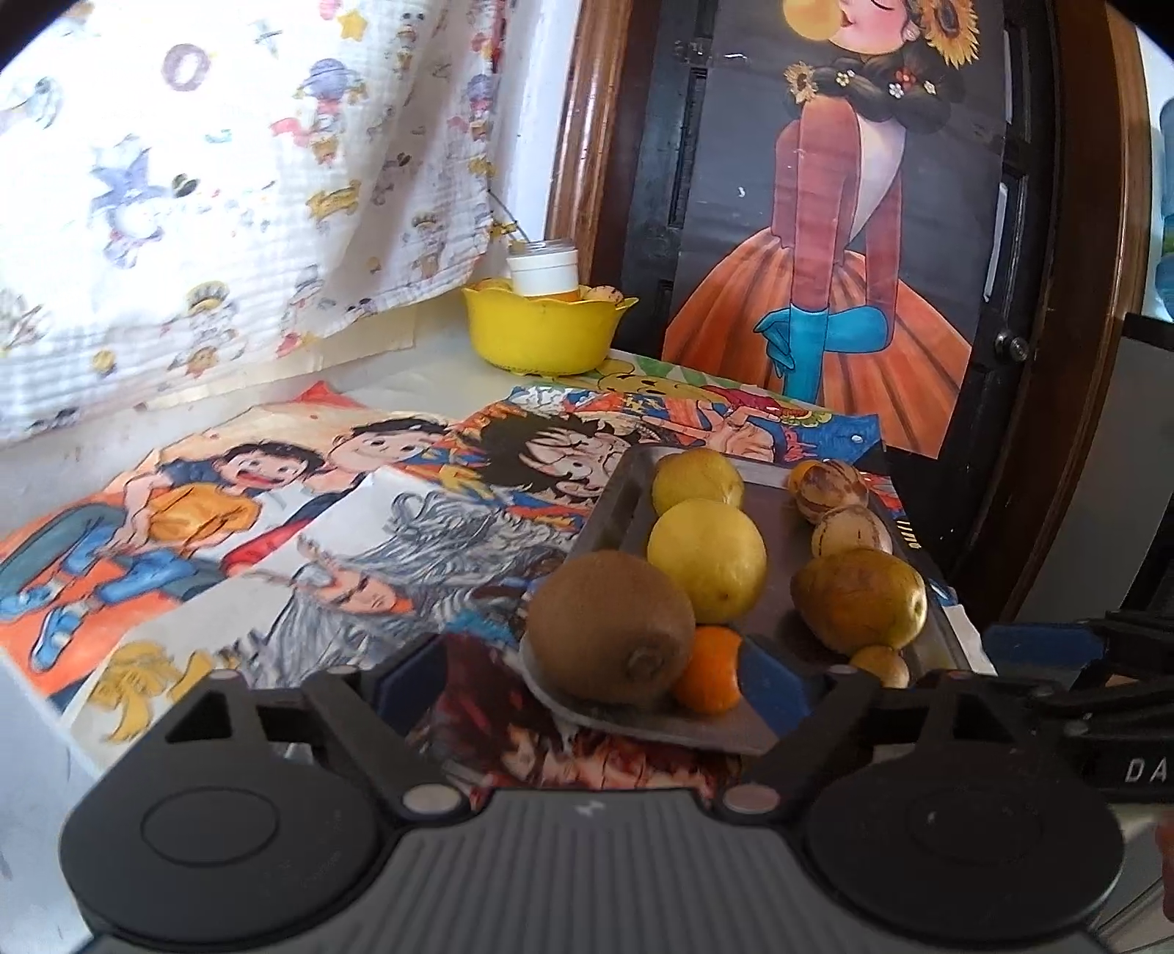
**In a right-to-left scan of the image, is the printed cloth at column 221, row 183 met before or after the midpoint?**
after

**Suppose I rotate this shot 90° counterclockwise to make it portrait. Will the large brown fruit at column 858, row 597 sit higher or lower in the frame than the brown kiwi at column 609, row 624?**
higher

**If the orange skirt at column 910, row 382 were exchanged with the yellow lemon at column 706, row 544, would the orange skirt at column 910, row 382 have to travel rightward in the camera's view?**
no

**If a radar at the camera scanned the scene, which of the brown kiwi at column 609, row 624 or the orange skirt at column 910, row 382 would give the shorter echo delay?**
the brown kiwi

